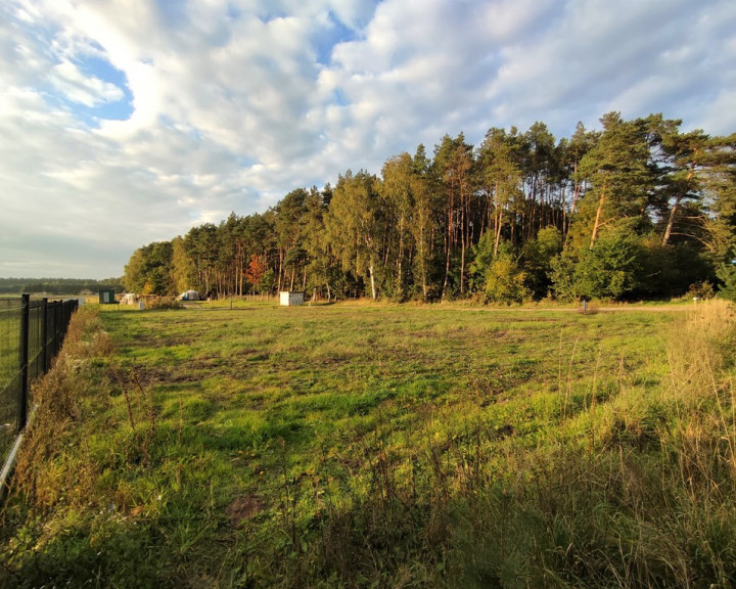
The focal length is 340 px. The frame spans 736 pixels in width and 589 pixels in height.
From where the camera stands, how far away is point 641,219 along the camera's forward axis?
102 feet

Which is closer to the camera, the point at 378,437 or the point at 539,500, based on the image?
the point at 539,500

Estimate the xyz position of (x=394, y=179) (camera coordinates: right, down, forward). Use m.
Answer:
(2.84, -12.52, 36.78)

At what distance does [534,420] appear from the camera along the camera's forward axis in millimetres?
4883

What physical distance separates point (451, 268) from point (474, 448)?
131 feet

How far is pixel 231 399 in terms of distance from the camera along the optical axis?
658 cm

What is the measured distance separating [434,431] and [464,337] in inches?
389

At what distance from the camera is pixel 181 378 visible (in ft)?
27.1

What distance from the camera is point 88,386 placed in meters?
6.96

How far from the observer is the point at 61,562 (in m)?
2.15

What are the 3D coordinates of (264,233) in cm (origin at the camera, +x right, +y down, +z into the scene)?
(-1905, -1117, 6203)

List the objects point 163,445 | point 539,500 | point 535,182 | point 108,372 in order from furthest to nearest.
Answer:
point 535,182 > point 108,372 > point 163,445 > point 539,500

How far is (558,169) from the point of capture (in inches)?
1667

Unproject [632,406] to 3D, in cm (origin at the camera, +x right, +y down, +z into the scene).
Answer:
(334, 141, 427)

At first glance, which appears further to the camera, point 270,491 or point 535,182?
point 535,182

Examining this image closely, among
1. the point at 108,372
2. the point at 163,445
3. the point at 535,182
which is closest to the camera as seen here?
the point at 163,445

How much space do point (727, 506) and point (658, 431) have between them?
1594mm

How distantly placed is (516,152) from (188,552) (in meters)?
45.0

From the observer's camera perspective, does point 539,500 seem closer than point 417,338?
Yes

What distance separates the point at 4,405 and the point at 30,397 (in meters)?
2.18

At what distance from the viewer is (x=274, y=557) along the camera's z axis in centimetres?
243

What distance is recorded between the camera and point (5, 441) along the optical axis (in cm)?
380

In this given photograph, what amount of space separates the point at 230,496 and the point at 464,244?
42.4 m
